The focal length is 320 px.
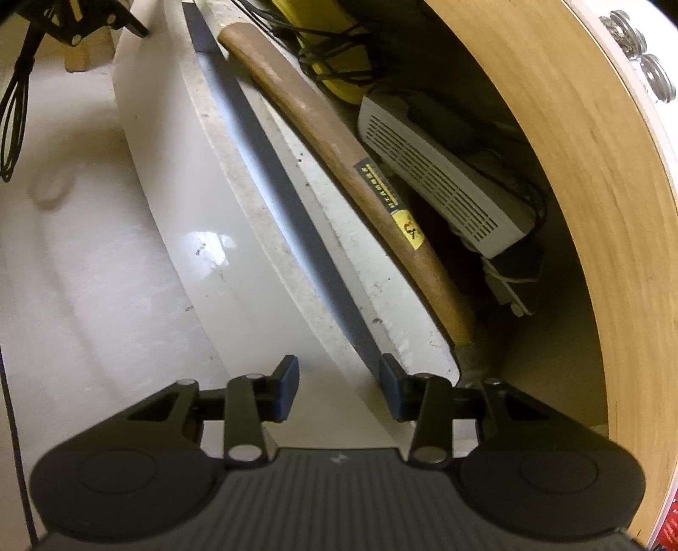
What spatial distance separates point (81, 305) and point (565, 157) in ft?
1.146

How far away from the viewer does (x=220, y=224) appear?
0.155 m

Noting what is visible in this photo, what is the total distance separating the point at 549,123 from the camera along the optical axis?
0.261 feet

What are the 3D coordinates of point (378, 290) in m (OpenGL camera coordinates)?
(0.025, -0.002, -0.191)

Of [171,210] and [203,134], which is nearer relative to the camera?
[203,134]

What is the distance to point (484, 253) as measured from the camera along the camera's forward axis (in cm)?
19.2

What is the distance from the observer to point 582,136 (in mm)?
73

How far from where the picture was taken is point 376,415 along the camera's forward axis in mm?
136

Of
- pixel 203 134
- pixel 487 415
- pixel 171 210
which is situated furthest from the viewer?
pixel 171 210

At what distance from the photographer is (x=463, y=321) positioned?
0.687 ft

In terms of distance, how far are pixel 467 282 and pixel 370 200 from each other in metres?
0.112

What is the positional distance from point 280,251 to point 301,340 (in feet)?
0.138

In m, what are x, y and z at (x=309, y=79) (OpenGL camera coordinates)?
(-0.022, 0.166, -0.212)

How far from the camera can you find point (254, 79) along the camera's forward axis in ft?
0.545

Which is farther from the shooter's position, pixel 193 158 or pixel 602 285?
pixel 193 158

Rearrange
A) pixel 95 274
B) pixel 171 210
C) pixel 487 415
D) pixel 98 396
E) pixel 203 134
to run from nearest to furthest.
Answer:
1. pixel 487 415
2. pixel 203 134
3. pixel 171 210
4. pixel 98 396
5. pixel 95 274

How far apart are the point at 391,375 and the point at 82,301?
0.279 m

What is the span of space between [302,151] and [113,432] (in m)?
0.176

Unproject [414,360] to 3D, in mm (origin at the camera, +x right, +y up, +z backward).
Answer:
(49, -47, -196)

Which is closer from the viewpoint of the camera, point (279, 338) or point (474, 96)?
point (279, 338)

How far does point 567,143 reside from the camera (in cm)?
7.8

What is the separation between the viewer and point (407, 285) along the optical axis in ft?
0.691

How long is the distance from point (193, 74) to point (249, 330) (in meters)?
0.154
